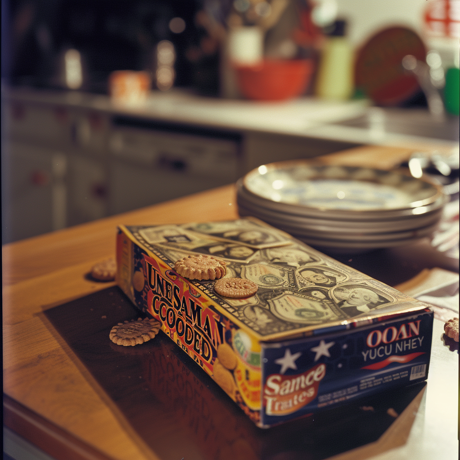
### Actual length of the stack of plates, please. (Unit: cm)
approx. 23.1 cm

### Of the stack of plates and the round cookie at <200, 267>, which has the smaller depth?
the round cookie

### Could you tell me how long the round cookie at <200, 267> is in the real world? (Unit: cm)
approx. 4.9 cm

